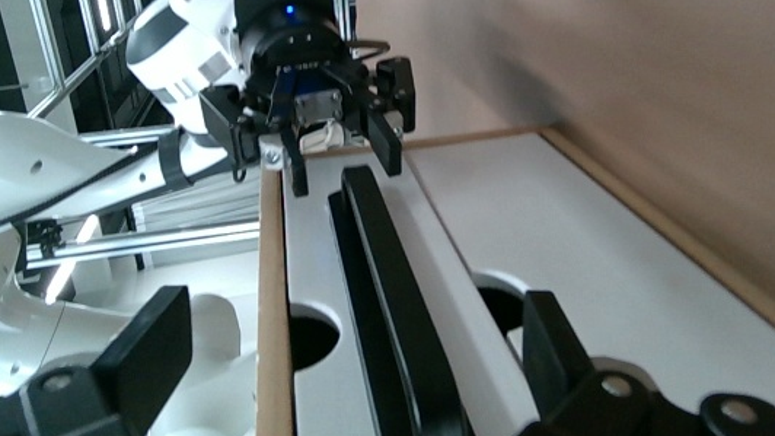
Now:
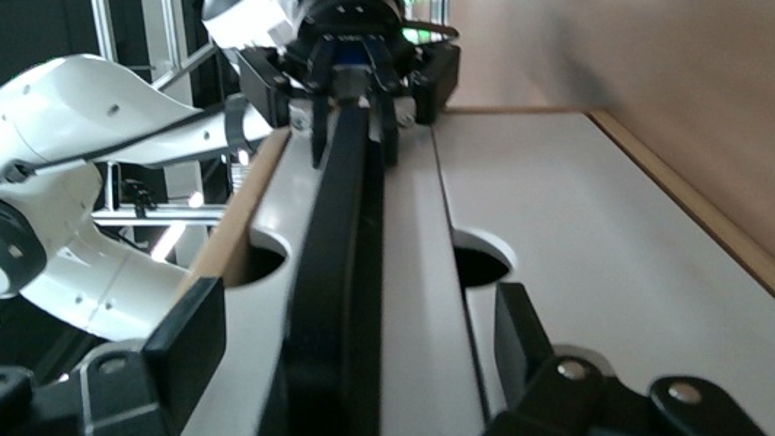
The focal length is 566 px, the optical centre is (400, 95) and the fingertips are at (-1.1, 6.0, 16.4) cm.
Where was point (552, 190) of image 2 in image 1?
[542, 217]
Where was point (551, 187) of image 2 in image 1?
[540, 215]
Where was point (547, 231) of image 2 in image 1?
[552, 260]
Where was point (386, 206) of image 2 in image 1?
[406, 253]
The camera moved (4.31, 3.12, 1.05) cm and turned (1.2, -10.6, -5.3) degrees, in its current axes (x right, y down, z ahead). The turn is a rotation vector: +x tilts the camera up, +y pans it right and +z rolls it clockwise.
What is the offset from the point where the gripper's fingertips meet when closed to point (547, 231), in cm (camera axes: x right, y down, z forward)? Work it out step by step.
Same point in image 1: (552, 260)
Lens distortion: small
With the camera's turn undone = (552, 260) rotated by (-1.2, 10.6, 5.3) degrees = (655, 304)
Shift in x = 655 − 547 = 108 px
Pixels from centre = 655 − 400 = 255 px
Depth = (focal length × move right − pixels from centre × move ahead) / shift = (566 × 4.31 − 255 × 1.05) / 108 = (2439.46 − 267.75) / 108 = 2171.71 / 108 = 20.1 cm
Right of the camera = (x − centre x) × depth / focal length = (547 − 400) × 20.1 / 566 = 5.2 cm
Down from the camera = (y − centre y) × depth / focal length = (231 − 95) × 20.1 / 566 = 4.8 cm
Offset = (right, down, depth) − fingertips = (5.2, 4.8, 20.1) − (-1.1, 6.0, 16.4) = (6.3, -1.2, 3.7) cm
Would closing now pinch that exact spot? no
